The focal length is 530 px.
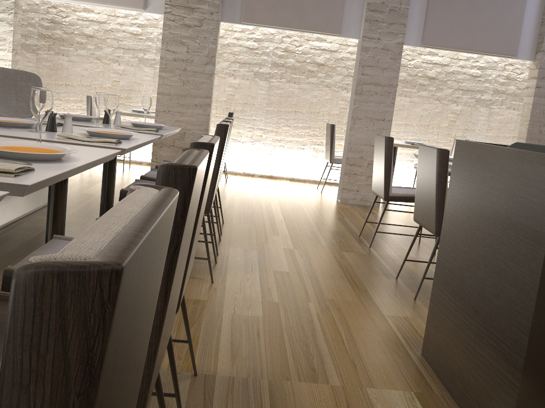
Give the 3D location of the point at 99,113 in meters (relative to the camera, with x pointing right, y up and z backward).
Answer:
(-2.29, 1.20, -6.91)

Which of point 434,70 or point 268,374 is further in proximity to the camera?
point 434,70

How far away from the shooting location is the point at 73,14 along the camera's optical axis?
7.11m

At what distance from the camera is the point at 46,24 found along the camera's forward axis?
7123 mm

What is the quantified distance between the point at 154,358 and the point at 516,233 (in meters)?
1.26

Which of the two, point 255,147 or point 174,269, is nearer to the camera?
point 174,269

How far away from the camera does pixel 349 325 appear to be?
8.69 ft

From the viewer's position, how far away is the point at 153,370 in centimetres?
99

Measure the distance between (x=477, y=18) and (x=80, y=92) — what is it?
5276 mm

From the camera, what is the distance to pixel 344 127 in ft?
24.9

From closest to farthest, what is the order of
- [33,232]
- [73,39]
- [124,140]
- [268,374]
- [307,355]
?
[268,374]
[307,355]
[124,140]
[33,232]
[73,39]

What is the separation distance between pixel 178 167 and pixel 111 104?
92.1 inches

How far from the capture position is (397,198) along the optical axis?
13.7ft

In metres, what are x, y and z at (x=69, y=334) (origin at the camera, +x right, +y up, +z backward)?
(-0.14, -0.09, -0.36)

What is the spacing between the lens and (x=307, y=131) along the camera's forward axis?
7.59m

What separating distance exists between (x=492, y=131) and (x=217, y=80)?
409 centimetres

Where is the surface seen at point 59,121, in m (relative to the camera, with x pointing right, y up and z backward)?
(-1.48, 0.58, -3.62)

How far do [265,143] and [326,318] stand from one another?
5.11 meters

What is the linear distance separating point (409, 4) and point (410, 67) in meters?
1.68

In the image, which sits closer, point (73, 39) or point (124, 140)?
point (124, 140)

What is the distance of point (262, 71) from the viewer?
7390 mm

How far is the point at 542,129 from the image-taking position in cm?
624

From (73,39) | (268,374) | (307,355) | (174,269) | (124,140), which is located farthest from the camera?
(73,39)
